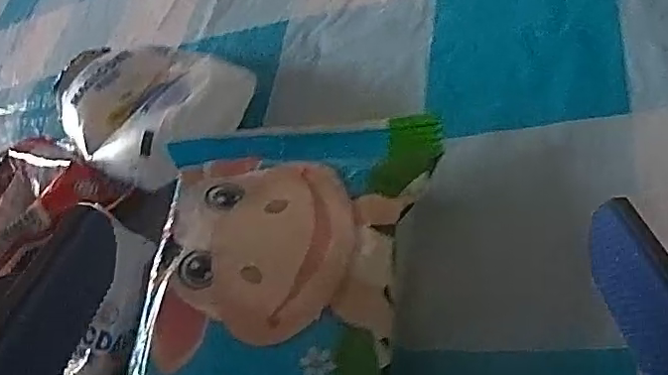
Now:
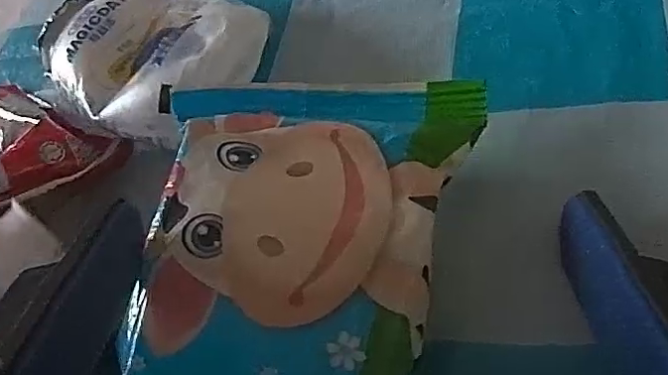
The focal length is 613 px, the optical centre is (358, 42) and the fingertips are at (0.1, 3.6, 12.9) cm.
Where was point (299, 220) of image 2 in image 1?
[275, 251]
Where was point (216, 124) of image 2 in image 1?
[205, 170]
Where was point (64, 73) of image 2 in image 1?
[71, 122]
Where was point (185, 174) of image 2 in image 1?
[179, 216]
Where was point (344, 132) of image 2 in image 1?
[313, 171]
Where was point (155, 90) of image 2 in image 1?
[139, 137]
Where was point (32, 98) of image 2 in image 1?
[59, 145]
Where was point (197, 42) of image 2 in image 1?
[182, 94]
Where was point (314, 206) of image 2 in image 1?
[288, 238]
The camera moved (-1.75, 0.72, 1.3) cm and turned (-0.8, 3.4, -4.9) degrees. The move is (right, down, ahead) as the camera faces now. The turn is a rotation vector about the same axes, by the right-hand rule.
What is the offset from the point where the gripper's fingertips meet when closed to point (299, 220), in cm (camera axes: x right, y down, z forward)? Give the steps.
Match in image 1: (275, 251)
Lens distortion: small
Without the rotation = (275, 251) rotated by (0.8, -3.4, 4.9) degrees = (221, 234)
Shift in x = 221 - 299 = -78 px
Pixels from centre = 221 - 358 = -137 px
Depth = (focal length * move right - pixels from centre * move ahead) / shift = (613 * (-1.75) - (-137) * 1.3) / (-78) = (-1072.75 - (-178.1)) / (-78) = -894.65 / (-78) = 11.5 cm
Right of the camera = (x - centre x) * depth / focal length = (299 - 358) * 11.5 / 613 = -1.1 cm
Down from the camera = (y - centre y) * depth / focal length = (220 - 42) * 11.5 / 613 = 3.3 cm
Offset = (right, down, depth) - fingertips = (-1.1, 3.3, 11.5) - (0.1, 3.6, 12.9) = (-1.2, -0.3, -1.4) cm
If I closed now, would that point be between the fingertips? yes
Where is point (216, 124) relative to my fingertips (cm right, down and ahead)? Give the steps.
Match in image 1: (205, 170)
Lens distortion: small
Without the rotation = (205, 170) rotated by (0.8, -3.4, 4.9) degrees = (156, 148)
Shift in x = 156 - 216 = -60 px
Pixels from centre = 156 - 358 = -202 px
Depth = (focal length * move right - pixels from centre * move ahead) / shift = (613 * (-1.75) - (-202) * 1.3) / (-60) = (-1072.75 - (-262.6)) / (-60) = -810.15 / (-60) = 13.5 cm
Right of the camera = (x - centre x) * depth / focal length = (216 - 358) * 13.5 / 613 = -3.1 cm
Down from the camera = (y - centre y) * depth / focal length = (124 - 42) * 13.5 / 613 = 1.8 cm
Offset = (right, down, depth) - fingertips = (-3.1, 1.8, 13.5) - (0.1, 3.6, 12.9) = (-3.2, -1.8, 0.6) cm
If I closed now, would that point be between the fingertips? maybe
